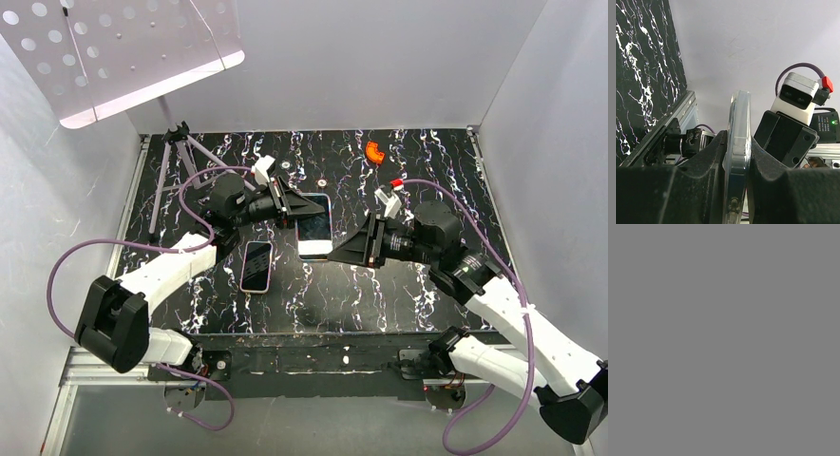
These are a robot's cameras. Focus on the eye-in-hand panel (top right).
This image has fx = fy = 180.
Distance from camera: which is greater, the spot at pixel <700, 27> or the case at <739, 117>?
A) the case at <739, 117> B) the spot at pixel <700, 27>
B
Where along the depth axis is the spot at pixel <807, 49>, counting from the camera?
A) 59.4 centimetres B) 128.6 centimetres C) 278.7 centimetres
A
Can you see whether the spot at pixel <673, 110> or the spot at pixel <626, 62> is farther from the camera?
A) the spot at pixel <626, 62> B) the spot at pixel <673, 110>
B
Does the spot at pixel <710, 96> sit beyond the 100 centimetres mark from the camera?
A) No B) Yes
A
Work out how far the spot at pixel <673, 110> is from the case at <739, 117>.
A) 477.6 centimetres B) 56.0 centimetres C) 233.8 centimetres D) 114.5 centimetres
B
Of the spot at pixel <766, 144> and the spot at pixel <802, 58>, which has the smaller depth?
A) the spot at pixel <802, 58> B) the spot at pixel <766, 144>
B
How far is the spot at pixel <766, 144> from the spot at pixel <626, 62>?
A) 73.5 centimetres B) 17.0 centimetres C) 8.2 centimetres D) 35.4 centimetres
D
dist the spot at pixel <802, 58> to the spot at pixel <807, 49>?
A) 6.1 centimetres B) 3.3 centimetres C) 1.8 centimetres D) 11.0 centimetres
B
